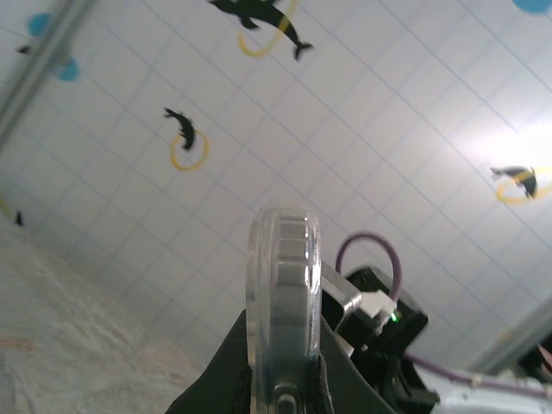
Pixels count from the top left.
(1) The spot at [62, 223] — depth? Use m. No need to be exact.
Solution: about 0.66 m
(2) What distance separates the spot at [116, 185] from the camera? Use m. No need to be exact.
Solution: about 0.65 m
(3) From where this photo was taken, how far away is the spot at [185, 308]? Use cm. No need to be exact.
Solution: about 70 cm
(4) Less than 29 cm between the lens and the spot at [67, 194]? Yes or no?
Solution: no
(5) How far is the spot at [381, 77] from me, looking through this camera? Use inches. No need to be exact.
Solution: about 23 in
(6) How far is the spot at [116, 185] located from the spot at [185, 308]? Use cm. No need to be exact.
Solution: about 28 cm
